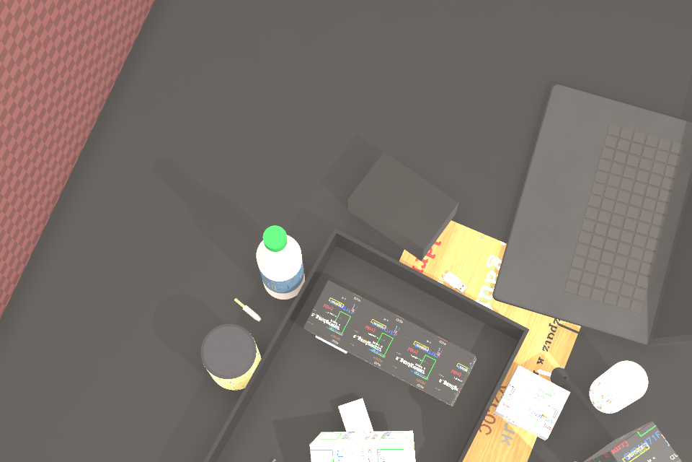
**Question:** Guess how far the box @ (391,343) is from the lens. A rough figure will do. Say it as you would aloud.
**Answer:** one hundred sixty-five centimetres

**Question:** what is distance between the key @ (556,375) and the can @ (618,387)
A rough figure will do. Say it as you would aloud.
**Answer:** fifteen centimetres

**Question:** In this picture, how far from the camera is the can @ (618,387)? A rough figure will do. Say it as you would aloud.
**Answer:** one hundred sixty-one centimetres

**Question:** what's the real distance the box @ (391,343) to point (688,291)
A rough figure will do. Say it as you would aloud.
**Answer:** forty-two centimetres

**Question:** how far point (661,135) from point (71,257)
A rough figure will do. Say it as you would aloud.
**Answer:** eighty-eight centimetres

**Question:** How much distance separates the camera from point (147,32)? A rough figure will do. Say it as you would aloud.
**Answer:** one hundred eighty-eight centimetres

